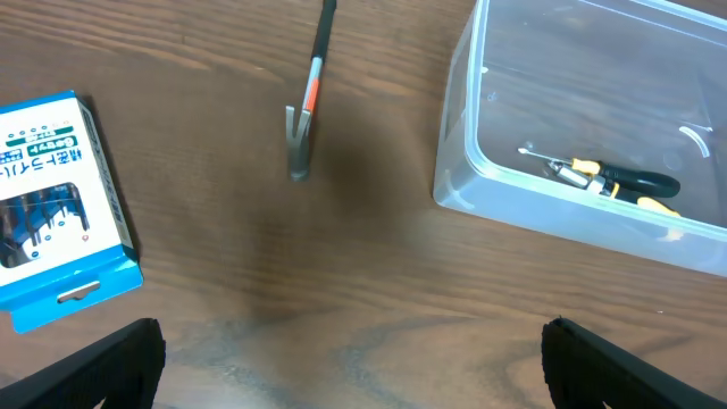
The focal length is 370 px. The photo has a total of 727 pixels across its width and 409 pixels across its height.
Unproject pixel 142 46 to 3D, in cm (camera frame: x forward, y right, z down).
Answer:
(30.4, -18.6, -13.2)

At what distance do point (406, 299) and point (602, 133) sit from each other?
0.257 meters

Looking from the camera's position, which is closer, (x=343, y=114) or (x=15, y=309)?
(x=15, y=309)

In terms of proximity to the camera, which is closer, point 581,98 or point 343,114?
point 343,114

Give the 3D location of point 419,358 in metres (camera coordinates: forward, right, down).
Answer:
(0.263, 0.039, 0.110)

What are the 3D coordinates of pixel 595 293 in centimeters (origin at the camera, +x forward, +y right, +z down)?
(30.2, 19.0, 7.3)

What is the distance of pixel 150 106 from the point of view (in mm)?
289

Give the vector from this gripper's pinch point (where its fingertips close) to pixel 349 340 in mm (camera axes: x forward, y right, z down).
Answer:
(164, -11, 61)

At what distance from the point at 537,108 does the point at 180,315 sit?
35.0 cm

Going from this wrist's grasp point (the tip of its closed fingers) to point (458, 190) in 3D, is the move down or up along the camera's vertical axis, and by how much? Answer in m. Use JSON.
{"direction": "up", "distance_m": 0.044}

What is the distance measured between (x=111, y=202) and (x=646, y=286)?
0.422 meters

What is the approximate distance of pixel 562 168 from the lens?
0.332 m

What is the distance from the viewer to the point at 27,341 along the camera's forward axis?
227 millimetres

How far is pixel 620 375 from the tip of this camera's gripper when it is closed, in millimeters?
56

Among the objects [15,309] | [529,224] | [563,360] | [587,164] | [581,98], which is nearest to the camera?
[563,360]

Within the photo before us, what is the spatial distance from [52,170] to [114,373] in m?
0.233

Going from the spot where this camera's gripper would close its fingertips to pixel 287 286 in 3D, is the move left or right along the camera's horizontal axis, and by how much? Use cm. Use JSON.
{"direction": "left", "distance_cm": 5.5}

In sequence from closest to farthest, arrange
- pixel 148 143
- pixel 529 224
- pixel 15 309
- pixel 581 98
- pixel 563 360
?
pixel 563 360, pixel 15 309, pixel 148 143, pixel 529 224, pixel 581 98

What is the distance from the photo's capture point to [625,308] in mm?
302

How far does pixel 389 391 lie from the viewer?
0.829 ft

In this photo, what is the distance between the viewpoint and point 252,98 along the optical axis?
12.04 inches

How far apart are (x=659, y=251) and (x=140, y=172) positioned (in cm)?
41.1

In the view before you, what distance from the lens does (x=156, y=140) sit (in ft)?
0.921

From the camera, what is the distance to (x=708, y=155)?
36.9 cm

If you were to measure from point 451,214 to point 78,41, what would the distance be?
334mm

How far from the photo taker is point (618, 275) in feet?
1.017
